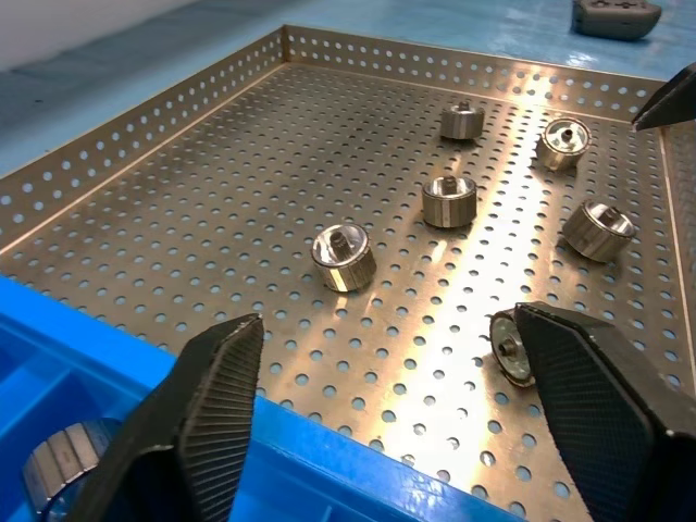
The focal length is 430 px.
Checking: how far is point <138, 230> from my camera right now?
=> 0.29 m
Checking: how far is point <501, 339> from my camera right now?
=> 0.21 m
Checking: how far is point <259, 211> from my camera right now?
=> 0.31 m
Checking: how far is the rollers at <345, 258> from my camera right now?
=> 0.24 m
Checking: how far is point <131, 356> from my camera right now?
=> 0.15 m
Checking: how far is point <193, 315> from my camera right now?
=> 0.24 m
